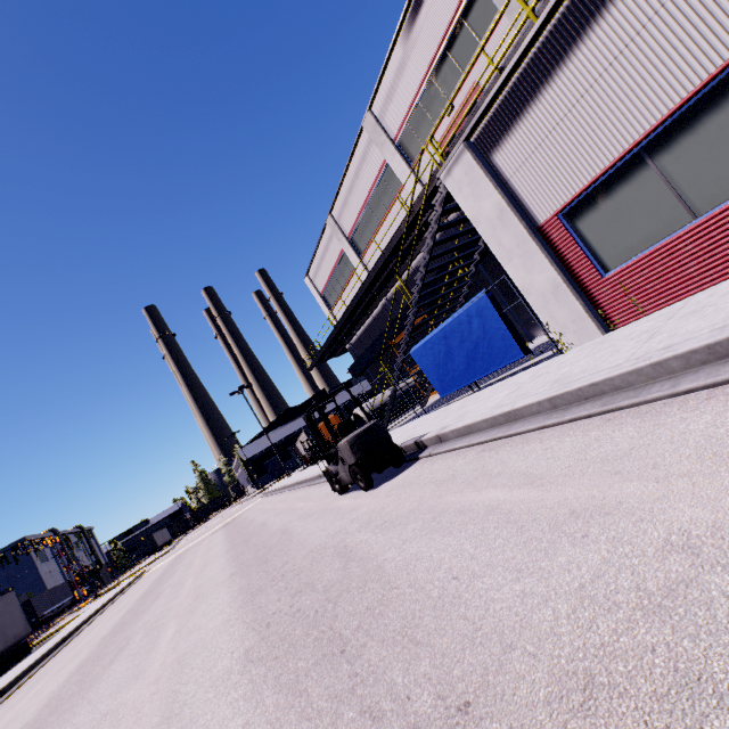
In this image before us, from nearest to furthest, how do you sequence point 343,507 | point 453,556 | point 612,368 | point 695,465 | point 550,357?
point 695,465 → point 453,556 → point 612,368 → point 343,507 → point 550,357

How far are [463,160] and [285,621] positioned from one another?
8.73 metres

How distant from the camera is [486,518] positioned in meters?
3.28

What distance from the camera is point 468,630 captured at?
2.11 m

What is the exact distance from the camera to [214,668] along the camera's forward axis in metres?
3.75

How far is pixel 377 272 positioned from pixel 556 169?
547 inches

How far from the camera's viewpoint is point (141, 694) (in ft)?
14.1

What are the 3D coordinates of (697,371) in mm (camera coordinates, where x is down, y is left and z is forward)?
(69, -3083, 3373)

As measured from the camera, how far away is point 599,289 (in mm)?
7070

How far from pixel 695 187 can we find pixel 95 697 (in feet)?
38.3

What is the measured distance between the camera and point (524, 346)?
9055 millimetres

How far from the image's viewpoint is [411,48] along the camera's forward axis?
16484 millimetres

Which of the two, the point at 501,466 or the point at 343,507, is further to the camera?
the point at 343,507

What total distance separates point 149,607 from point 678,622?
13.2 metres

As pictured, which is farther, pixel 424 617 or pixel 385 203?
pixel 385 203

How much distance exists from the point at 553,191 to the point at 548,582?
7151mm

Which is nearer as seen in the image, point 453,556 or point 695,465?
point 695,465

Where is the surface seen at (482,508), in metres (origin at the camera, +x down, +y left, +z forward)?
(1.40, -1.15, 3.54)

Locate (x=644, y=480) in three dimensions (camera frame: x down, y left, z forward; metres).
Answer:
(0.78, -1.89, 2.46)

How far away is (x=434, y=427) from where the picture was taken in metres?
8.53

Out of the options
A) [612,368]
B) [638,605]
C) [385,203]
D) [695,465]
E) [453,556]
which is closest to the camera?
[638,605]

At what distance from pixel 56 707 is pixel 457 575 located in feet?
25.9

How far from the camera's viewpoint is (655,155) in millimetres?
5715
